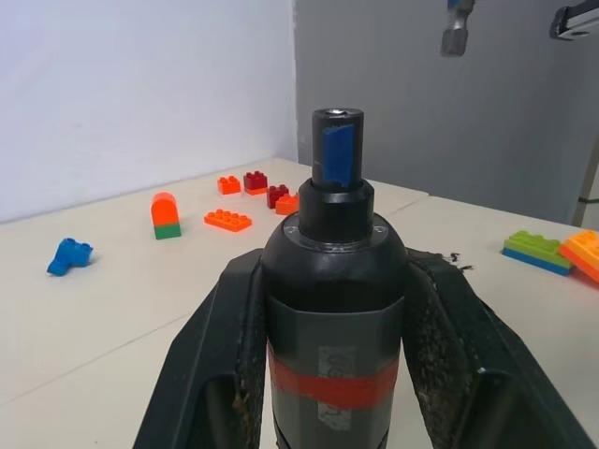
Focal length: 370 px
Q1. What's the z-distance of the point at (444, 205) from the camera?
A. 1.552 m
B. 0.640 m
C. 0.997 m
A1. B.

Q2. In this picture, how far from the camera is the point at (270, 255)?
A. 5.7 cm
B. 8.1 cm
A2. B.

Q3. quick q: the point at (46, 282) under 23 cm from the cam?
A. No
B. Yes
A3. A.

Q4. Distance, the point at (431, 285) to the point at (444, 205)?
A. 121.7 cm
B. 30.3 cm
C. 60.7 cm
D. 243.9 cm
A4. C.

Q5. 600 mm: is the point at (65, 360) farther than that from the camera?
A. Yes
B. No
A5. B.

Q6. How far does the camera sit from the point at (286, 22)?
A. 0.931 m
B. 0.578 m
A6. A.

